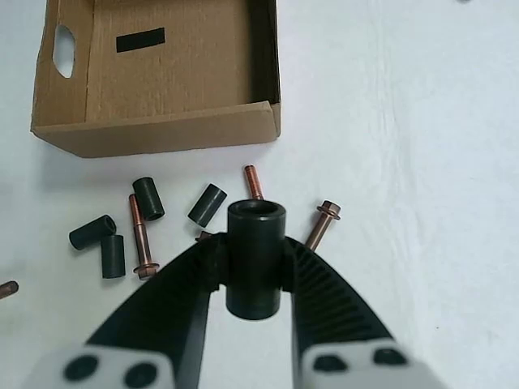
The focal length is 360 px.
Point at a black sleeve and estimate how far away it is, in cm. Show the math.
Pixel: (255, 235)
Endpoints: (253, 319), (256, 199)
Span in the image = sqrt((256 - 253)^2 + (319 - 199)^2) = 120 px
Real span ≈ 4.4 cm
Distance from the camera = focal length * real span / span in the image = 360 * 4.4 / 120 = 13.2 cm
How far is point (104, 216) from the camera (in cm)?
30.4
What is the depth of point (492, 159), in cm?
29.0
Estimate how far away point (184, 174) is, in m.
0.316
